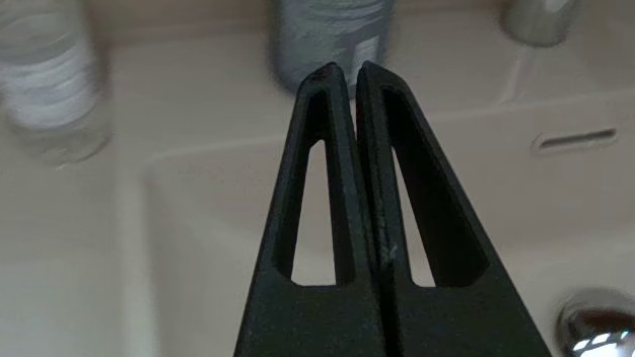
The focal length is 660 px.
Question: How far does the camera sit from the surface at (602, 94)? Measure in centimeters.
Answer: 44.7 cm

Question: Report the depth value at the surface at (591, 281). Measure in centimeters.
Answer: 48.6 cm

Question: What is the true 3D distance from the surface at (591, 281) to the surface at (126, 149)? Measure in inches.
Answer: 13.3 in

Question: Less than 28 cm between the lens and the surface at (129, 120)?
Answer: no

